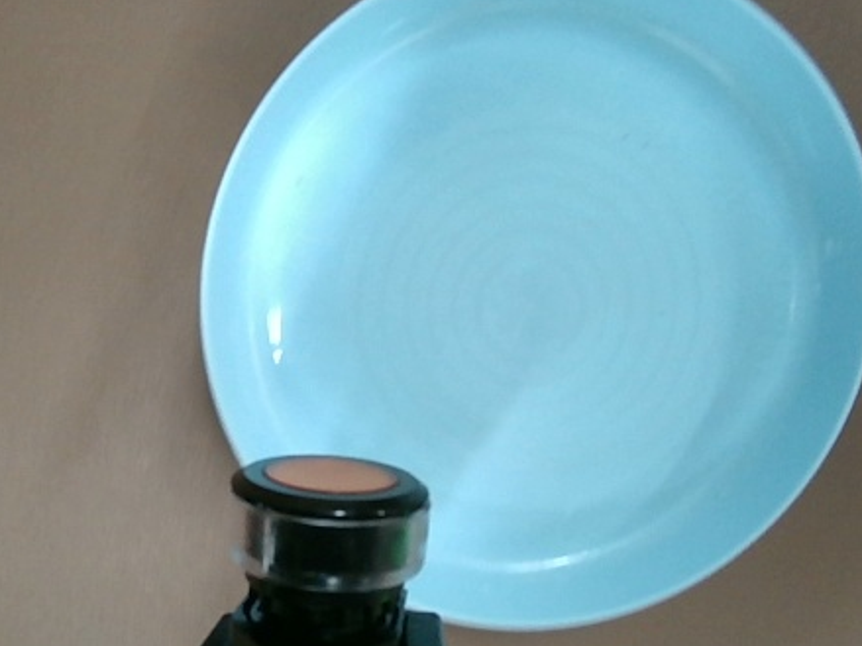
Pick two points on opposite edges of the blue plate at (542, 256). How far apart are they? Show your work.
True size ≈ 18.4 cm
Edge pixels: (293, 61), (803, 486)
Size in the image = √((803 − 293)² + (486 − 61)²) = 664 px
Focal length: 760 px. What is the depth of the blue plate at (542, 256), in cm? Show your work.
Depth = focal length × true size / size in the image = 760 × 18.4 / 664 = 21.1 cm
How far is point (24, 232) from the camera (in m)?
0.212
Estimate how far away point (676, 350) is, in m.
0.221
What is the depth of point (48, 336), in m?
0.218
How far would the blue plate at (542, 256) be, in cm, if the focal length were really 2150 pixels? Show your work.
Depth = focal length × true size / size in the image = 2150 × 18.4 / 664 = 59.6 cm
